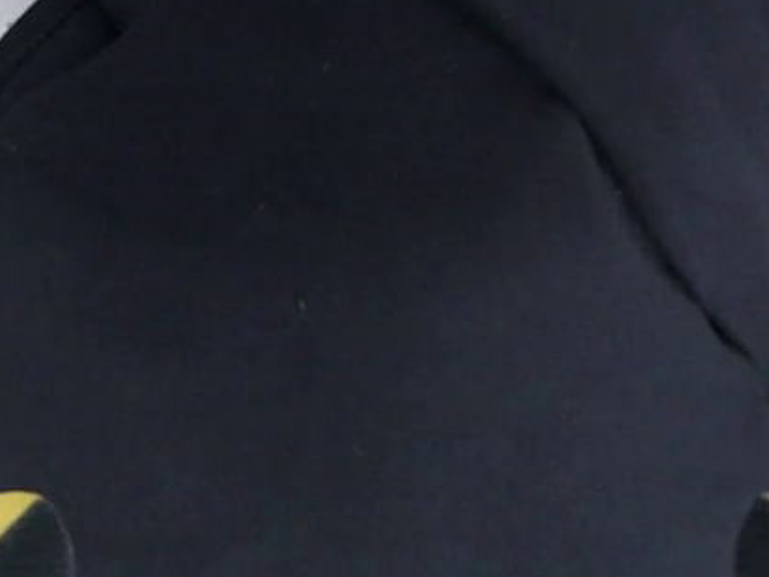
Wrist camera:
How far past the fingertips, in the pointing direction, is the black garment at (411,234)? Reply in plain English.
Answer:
Approx. 13.4 centimeters.
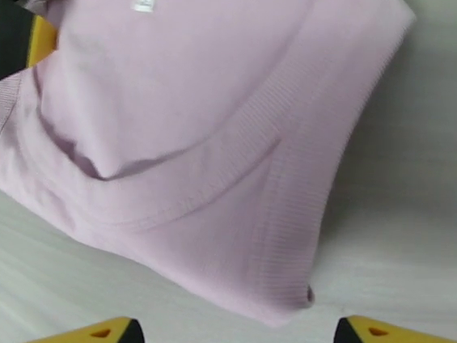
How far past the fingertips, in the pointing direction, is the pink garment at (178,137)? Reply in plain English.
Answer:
Approx. 10.6 centimeters.
